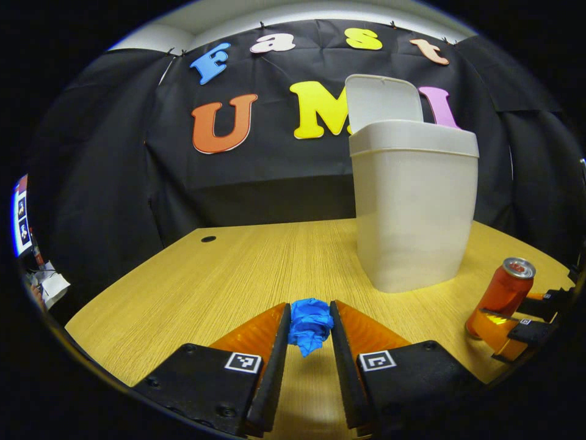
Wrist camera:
### what depth is the crumpled paper near (310, 323) at
A. 0.22 m
B. 0.05 m
C. 0.11 m
C. 0.11 m

### how far apart the wood-grain table near (215, 275) and the crumpled paper near (310, 323)
A. 0.31 m
B. 0.14 m
A. 0.31 m

### How far back from the lens is the matte white bin near (414, 208)?
A. 0.41 m
B. 0.21 m
B. 0.21 m

### I want to know how far the wood-grain table near (215, 275) is from the camera.
A. 0.52 m
B. 1.05 m
C. 0.36 m
D. 0.74 m
C. 0.36 m

### Looking at this photo, is point (221, 114) or point (464, 138) farther from where the picture was taken?
A. point (221, 114)
B. point (464, 138)
A. point (221, 114)

### How far apart are the matte white bin near (414, 208) and point (231, 88) in real space, point to point?
A. 1.75 m
B. 0.83 m
C. 3.69 m
B. 0.83 m

### what's the real distance point (325, 219) to point (445, 251)
A. 0.70 m
B. 0.21 m
C. 0.32 m
D. 0.47 m
D. 0.47 m

